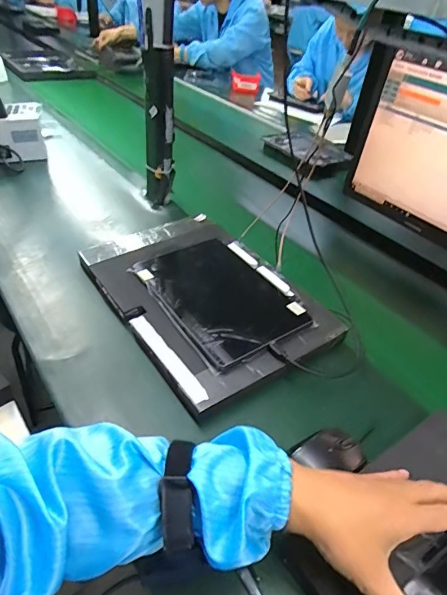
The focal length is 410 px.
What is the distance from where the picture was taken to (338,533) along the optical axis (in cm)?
32.4

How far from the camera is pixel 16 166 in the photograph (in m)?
0.989

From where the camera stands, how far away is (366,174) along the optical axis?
84.7 centimetres

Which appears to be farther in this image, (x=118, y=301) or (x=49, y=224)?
(x=49, y=224)

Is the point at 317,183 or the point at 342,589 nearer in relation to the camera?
the point at 342,589

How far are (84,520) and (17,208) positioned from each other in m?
0.736

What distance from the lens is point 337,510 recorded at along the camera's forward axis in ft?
1.093

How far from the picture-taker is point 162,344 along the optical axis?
56.0 cm

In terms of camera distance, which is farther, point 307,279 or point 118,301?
point 307,279

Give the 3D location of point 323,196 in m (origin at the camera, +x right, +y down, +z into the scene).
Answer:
(0.282, -0.285, 1.162)

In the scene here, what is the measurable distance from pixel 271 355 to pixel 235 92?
1501 mm

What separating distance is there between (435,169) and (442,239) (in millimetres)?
130

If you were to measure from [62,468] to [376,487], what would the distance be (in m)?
0.263

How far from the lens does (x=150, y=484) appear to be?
0.315m

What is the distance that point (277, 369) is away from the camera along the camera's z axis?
0.536 metres

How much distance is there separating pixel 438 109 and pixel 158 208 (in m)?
0.551

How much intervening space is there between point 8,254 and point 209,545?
0.614 meters

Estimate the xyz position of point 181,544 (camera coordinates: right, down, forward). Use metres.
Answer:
(-0.031, 0.182, 0.302)

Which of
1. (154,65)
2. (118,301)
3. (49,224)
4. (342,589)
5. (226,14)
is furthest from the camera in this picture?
(226,14)

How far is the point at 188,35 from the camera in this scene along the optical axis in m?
1.700

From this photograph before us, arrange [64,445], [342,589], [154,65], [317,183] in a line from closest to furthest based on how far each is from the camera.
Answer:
[64,445], [342,589], [154,65], [317,183]

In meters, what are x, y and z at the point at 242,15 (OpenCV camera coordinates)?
(0.086, -1.248, 1.813)

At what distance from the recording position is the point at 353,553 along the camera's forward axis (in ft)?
1.049
